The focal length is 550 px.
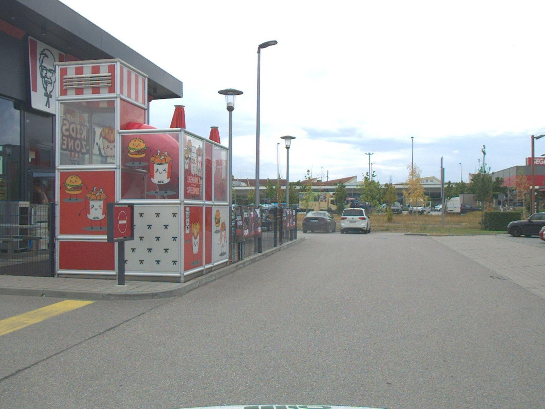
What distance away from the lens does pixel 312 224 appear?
1449 inches

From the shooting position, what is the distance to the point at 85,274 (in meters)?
9.74

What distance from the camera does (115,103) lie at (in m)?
9.62

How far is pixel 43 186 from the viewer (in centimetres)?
2246

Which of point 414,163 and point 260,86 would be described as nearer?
point 260,86

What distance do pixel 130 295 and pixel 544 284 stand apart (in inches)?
340

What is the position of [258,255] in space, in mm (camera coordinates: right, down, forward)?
(-375, 1304, 14754)

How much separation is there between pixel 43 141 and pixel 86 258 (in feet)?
27.4

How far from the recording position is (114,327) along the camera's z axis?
661 centimetres

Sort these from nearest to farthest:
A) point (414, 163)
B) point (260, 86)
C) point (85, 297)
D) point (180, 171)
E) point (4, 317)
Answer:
1. point (4, 317)
2. point (85, 297)
3. point (180, 171)
4. point (260, 86)
5. point (414, 163)

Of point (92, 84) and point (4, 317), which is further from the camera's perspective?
point (92, 84)

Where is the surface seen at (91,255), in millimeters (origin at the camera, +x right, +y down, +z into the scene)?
(-3251, 876, 9788)

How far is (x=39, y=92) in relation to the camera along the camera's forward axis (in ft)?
52.9

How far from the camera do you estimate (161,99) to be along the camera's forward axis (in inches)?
972

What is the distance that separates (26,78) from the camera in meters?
15.7

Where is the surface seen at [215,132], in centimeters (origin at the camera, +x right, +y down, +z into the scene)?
(-218, -266, 2108)

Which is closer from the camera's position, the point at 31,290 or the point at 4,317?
the point at 4,317

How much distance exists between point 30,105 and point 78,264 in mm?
7855

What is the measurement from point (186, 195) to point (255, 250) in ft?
20.2

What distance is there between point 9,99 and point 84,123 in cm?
587

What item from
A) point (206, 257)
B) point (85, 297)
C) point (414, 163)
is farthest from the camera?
point (414, 163)

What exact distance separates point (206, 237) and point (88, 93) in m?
3.35

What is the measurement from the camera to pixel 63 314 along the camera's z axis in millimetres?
7267
